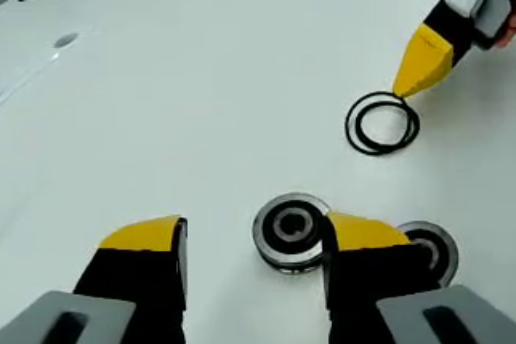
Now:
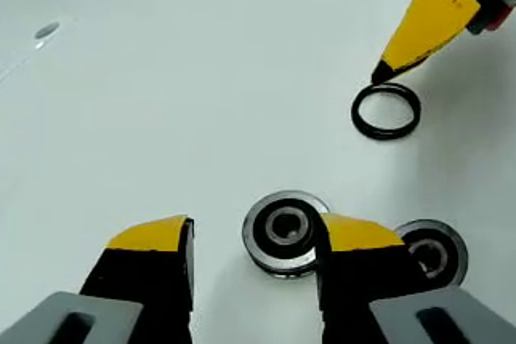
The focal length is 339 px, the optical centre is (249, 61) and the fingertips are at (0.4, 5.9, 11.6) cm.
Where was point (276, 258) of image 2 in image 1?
[283, 253]
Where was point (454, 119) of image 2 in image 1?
[452, 131]
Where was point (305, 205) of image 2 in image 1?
[310, 206]
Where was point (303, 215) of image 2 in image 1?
[308, 215]
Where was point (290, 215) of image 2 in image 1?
[296, 215]
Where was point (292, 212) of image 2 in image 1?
[298, 212]
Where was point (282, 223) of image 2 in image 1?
[289, 222]
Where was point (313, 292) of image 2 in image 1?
[319, 289]
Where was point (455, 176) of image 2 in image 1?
[452, 185]
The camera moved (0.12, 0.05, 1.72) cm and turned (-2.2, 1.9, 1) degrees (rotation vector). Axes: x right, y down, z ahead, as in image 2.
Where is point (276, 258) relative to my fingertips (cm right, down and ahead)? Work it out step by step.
Match in image 1: (283, 253)
Lens distortion: large, but it has little effect on this depth
With the camera's turn undone = (283, 253) rotated by (2.2, -1.9, -1) degrees = (274, 235)
Parallax in y = 235 - 258 = -23 px
Pixels from centre = 235 - 61 = 174 px
Depth = (focal length * move down - pixels from centre * move ahead) / parallax = (339 * 0.05 - 174 * 1.72) / (-23) = (16.95 - 299.28) / (-23) = -282.33 / (-23) = 12.3 cm
Right of the camera: about 1.1 cm
Down from the camera: about 8.2 cm
Offset = (right, down, depth) - fingertips = (1.1, 8.2, 12.3) - (0.4, 5.9, 11.6) = (0.7, 2.3, 0.7) cm
Between the fingers? no
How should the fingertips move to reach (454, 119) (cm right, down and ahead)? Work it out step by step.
Match in image 1: (452, 131)
Lens distortion: too large to triangulate
Depth: about 18.7 cm
Right of the camera: about 13.1 cm
Down from the camera: about 3.7 cm
Offset = (right, down, depth) - fingertips = (13.1, 3.7, 18.7) - (0.4, 5.9, 11.6) = (12.7, -2.2, 7.1) cm
Between the fingers? no
